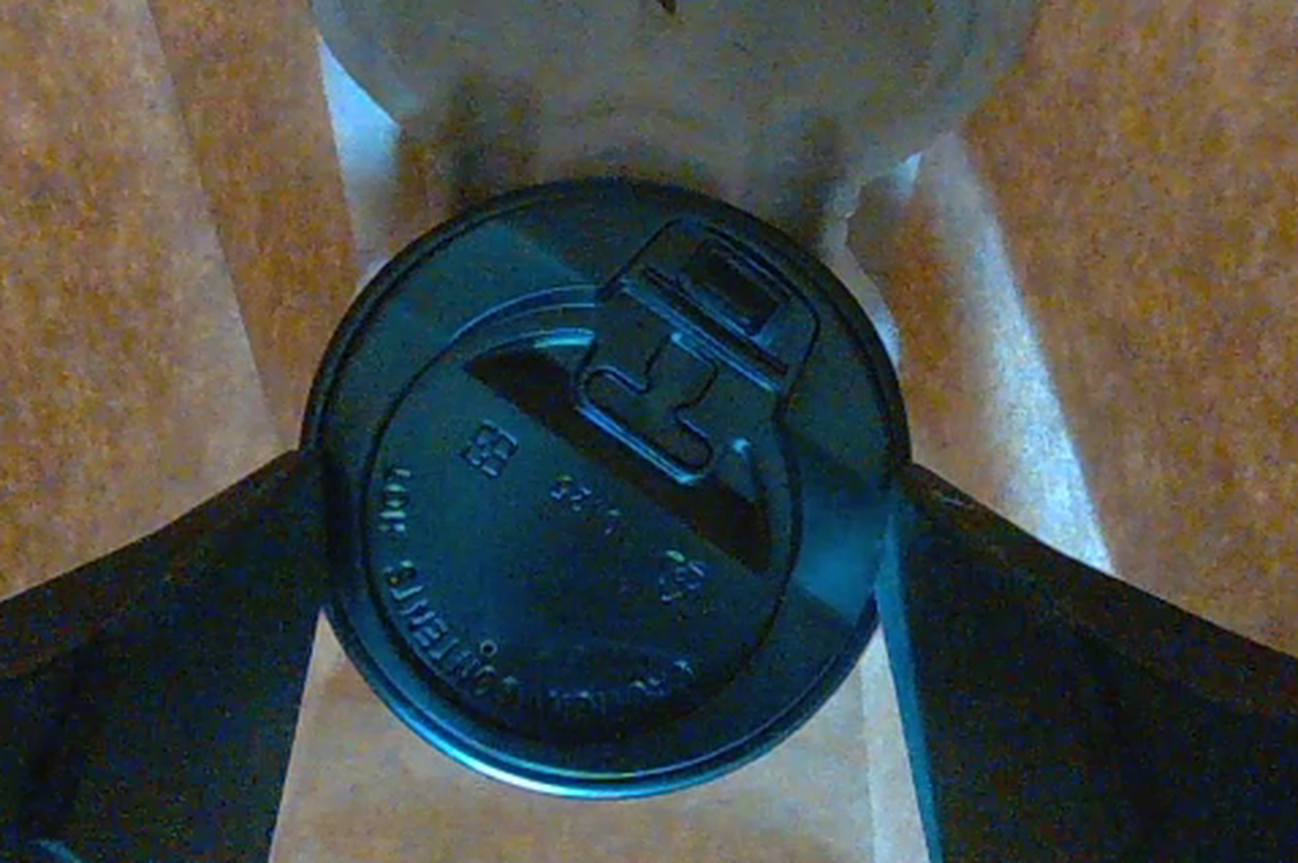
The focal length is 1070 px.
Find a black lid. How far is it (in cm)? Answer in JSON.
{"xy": [606, 416], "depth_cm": 13.5}
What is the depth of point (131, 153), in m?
0.14
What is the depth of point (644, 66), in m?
0.16
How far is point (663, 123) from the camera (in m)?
0.16
